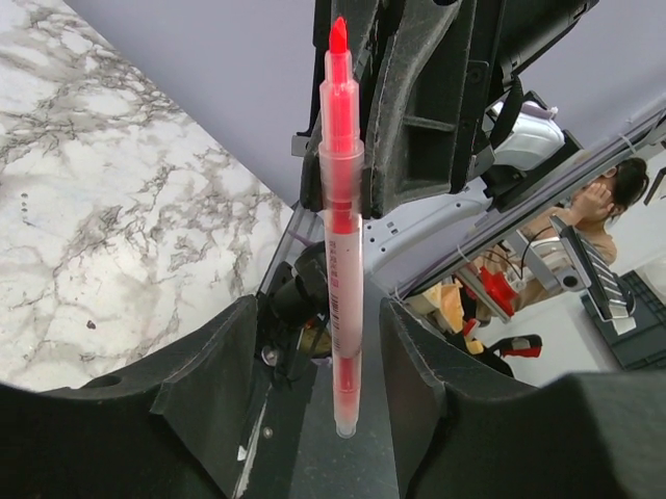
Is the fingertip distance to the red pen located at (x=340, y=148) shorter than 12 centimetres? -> yes
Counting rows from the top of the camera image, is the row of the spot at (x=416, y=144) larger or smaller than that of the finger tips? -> smaller
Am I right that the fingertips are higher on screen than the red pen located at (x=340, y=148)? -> no
